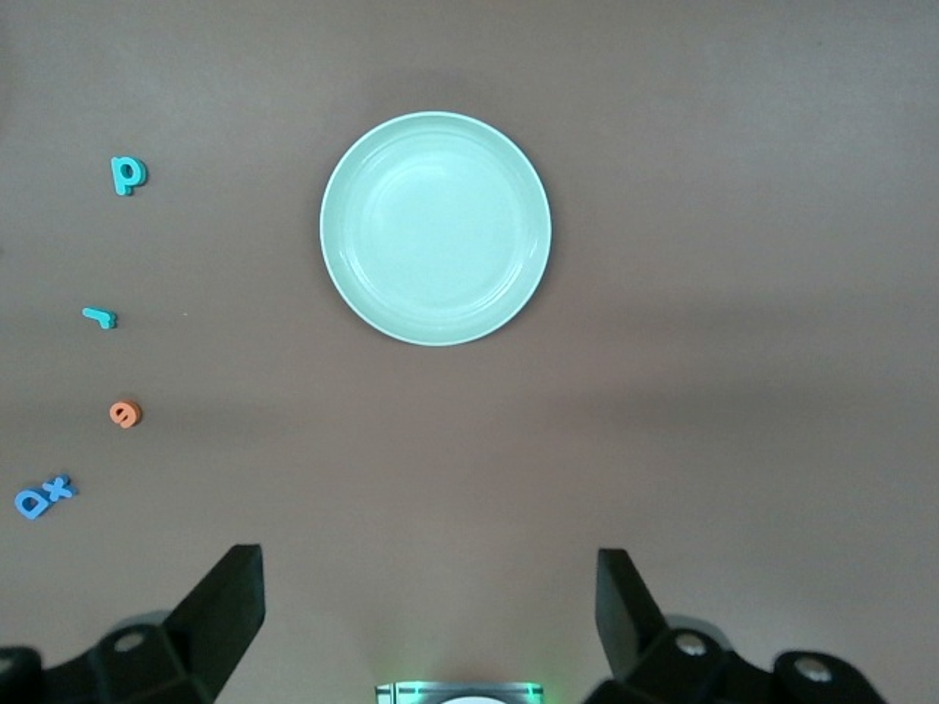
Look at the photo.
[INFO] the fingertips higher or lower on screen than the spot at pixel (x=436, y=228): lower
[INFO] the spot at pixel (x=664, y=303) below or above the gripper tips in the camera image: above
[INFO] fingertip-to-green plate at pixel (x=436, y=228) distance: 38.4 centimeters
